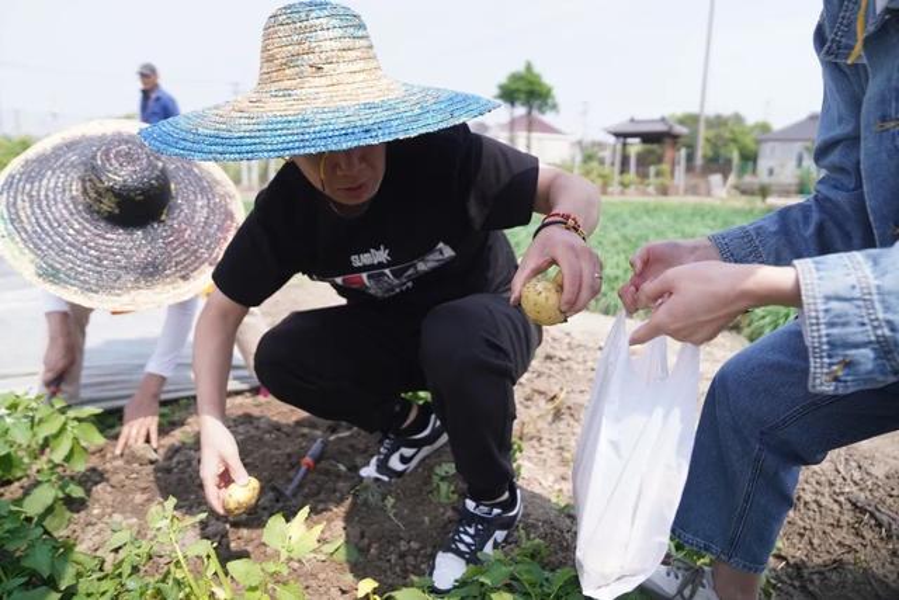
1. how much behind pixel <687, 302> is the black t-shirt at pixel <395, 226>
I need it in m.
0.54
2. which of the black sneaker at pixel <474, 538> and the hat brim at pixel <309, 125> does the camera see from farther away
black sneaker
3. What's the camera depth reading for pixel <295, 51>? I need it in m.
1.75
